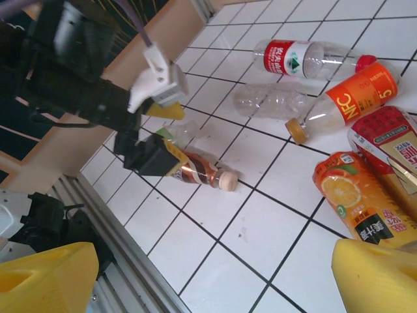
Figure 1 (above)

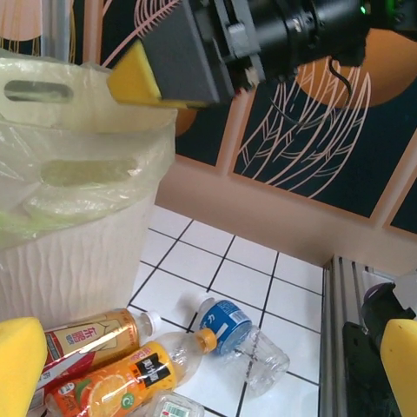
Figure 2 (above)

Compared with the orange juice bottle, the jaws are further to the right in the image.
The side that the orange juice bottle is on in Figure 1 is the right.
